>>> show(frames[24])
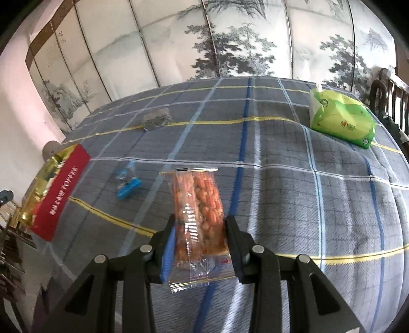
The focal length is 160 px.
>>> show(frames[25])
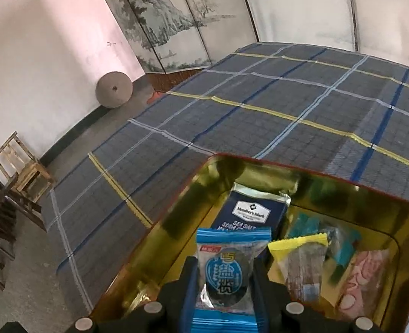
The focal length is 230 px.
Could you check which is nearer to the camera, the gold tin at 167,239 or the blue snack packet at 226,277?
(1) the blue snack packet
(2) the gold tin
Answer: (1)
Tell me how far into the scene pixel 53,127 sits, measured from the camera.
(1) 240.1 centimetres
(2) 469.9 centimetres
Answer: (1)
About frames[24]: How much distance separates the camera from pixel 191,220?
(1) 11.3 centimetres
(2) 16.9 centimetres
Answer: (1)
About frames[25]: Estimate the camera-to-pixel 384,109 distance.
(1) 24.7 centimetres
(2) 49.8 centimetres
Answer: (1)
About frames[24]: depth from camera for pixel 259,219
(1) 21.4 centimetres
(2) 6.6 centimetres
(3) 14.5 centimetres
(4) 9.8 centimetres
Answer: (3)
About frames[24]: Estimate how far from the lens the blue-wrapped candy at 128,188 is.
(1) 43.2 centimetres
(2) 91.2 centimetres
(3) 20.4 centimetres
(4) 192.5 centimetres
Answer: (3)
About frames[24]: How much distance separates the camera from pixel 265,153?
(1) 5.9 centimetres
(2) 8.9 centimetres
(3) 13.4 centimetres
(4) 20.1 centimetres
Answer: (4)
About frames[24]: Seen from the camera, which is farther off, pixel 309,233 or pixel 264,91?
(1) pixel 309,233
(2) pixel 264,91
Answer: (2)
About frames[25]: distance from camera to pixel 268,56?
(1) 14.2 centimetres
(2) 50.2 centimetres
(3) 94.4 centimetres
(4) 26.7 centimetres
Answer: (2)
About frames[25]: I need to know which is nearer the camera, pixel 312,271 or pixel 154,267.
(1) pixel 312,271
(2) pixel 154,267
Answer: (1)
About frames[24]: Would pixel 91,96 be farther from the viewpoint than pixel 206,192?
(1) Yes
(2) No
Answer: (1)
